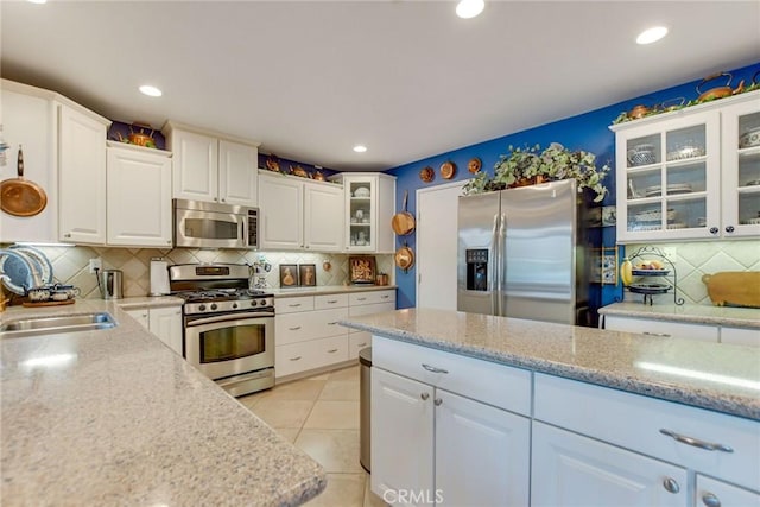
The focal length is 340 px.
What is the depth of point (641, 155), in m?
2.365
